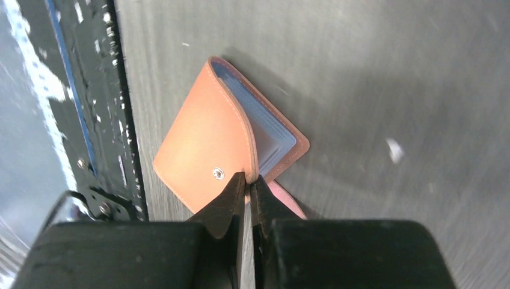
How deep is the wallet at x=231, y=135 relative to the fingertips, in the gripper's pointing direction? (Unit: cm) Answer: 1.6
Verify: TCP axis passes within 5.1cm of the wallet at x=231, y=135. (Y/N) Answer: Y
